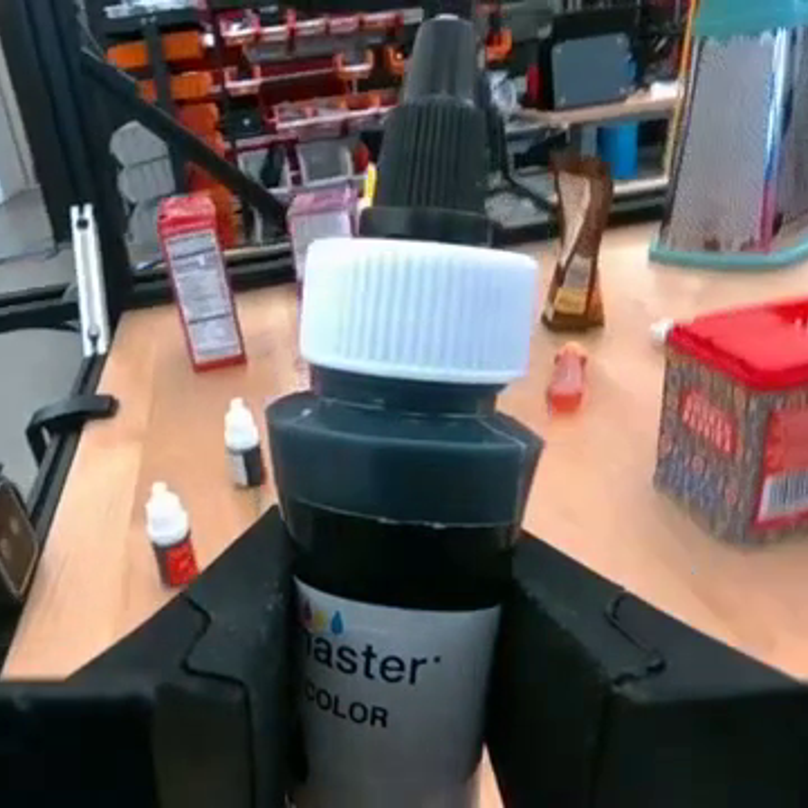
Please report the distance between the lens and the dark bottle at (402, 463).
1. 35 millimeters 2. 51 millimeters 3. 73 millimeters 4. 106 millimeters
3

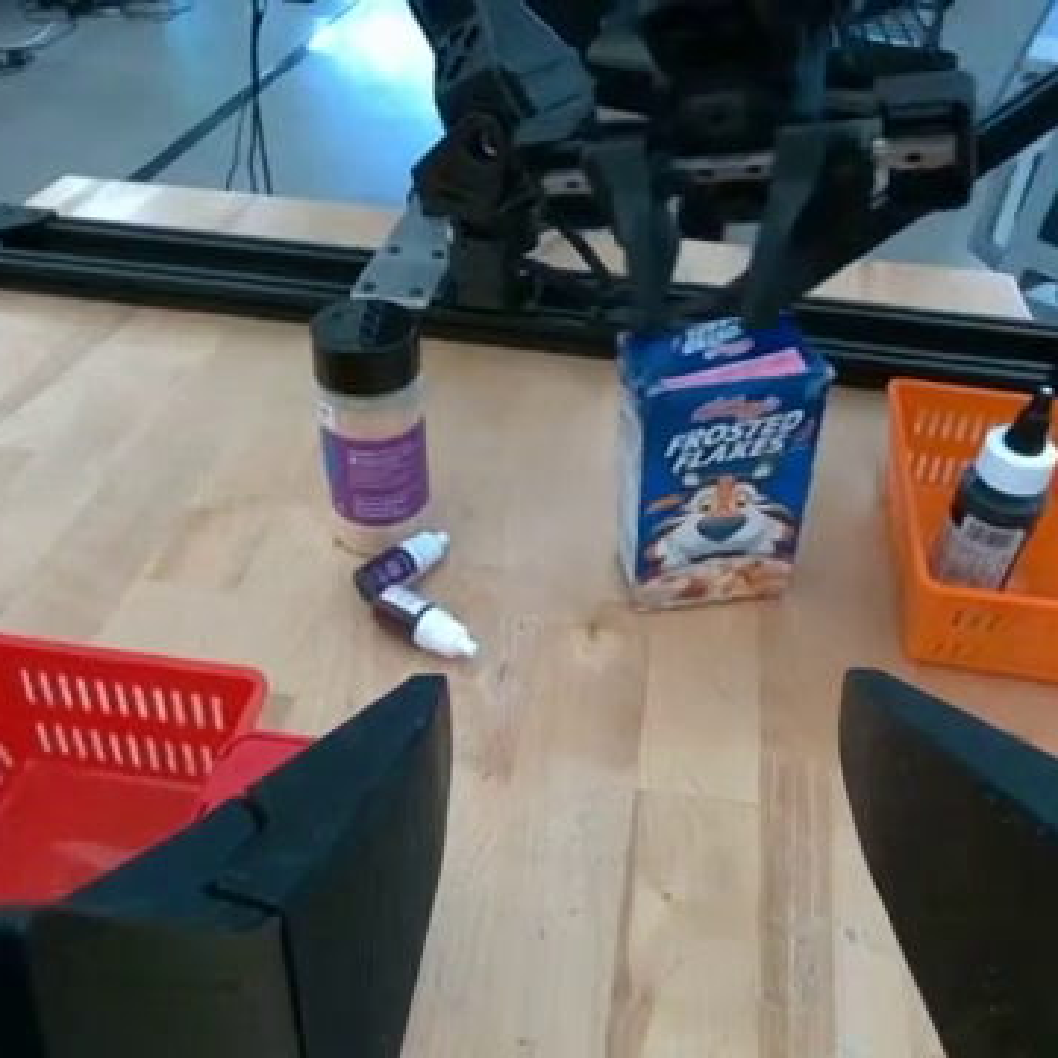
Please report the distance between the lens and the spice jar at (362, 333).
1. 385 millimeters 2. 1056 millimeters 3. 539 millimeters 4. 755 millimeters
1

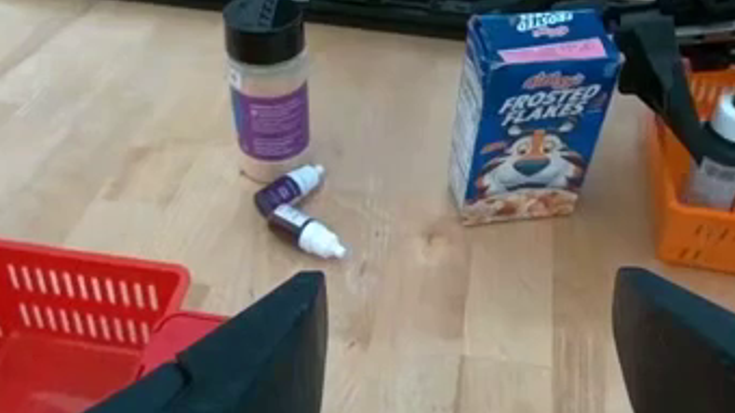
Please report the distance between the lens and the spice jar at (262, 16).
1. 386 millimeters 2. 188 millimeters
1

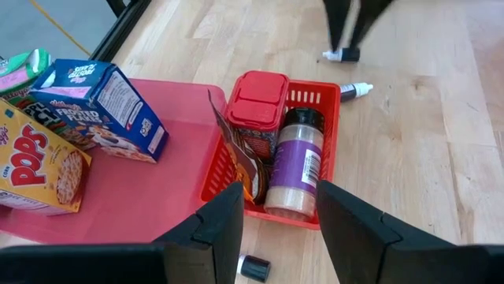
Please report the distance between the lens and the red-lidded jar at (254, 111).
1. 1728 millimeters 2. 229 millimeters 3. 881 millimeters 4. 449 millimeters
2

